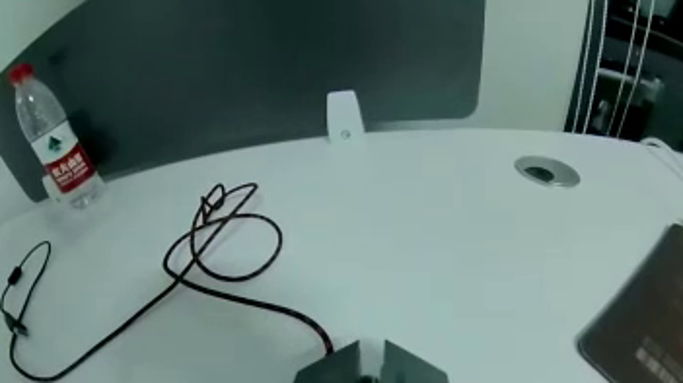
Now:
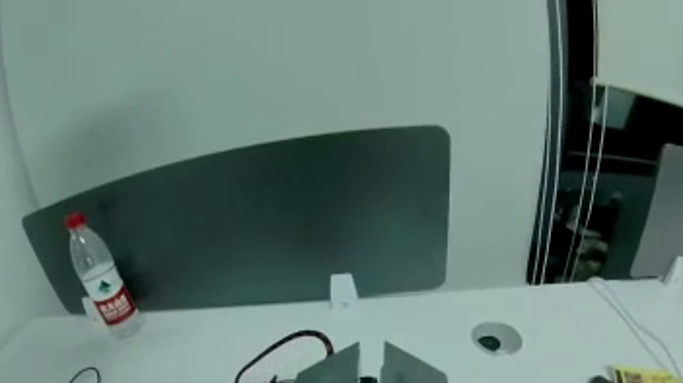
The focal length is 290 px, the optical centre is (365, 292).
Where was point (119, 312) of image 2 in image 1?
[74, 174]
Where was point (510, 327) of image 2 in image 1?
[564, 164]
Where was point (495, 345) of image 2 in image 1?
[546, 176]
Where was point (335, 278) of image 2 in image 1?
[334, 98]
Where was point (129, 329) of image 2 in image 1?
[87, 196]
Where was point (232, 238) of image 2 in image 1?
[203, 57]
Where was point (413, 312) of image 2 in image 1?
[436, 148]
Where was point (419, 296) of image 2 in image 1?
[443, 129]
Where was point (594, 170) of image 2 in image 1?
[640, 44]
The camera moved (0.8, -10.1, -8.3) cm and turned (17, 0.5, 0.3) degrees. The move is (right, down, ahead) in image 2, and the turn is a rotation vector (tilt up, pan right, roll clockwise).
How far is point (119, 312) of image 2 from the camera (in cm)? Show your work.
In image 1: (74, 174)
Lens distortion: too large to triangulate
Estimated depth ≈ 40.3 cm
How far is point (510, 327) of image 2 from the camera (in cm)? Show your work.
In image 1: (564, 164)
Lens distortion: too large to triangulate
Estimated depth ≈ 37.6 cm
